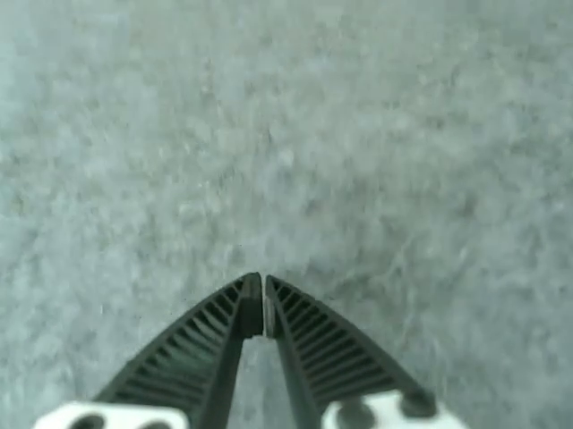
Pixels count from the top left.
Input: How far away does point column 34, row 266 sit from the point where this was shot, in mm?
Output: ~197 millimeters
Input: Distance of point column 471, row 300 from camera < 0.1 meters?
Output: no
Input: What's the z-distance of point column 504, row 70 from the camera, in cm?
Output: ~24.7 centimeters
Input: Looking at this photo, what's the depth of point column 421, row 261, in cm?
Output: ~18.8 centimeters
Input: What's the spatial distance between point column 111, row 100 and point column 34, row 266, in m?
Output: ~0.111 meters
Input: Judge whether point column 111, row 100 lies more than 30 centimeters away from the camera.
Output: no
